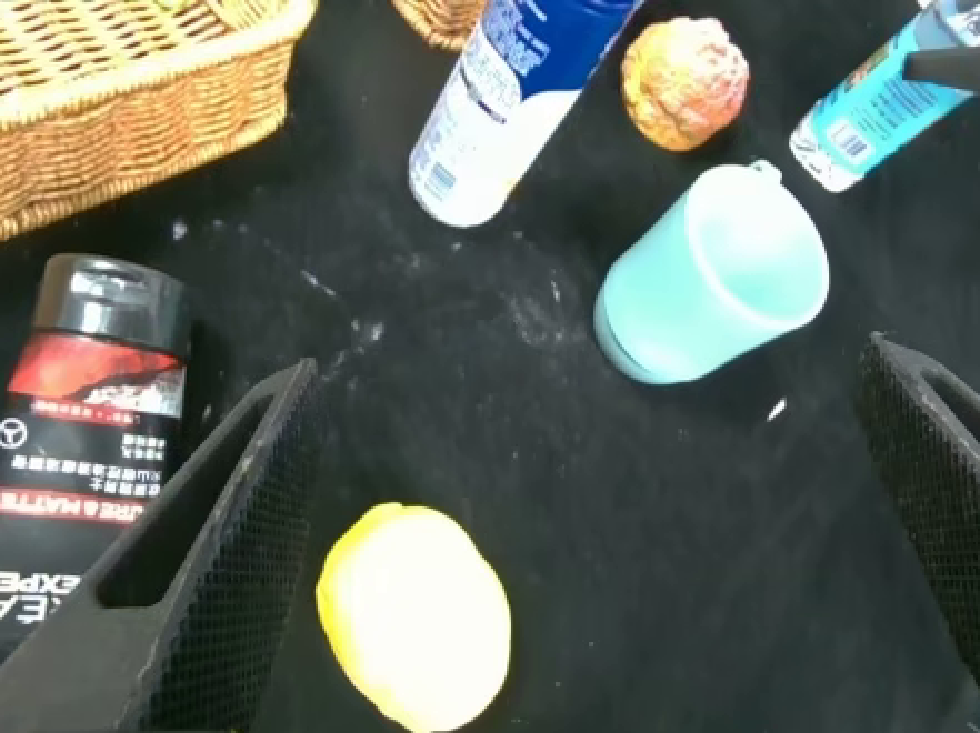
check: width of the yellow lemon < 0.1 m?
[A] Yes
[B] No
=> [A] Yes
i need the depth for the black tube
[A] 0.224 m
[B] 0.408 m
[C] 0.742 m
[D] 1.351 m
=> [A] 0.224 m
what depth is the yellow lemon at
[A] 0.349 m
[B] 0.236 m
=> [B] 0.236 m
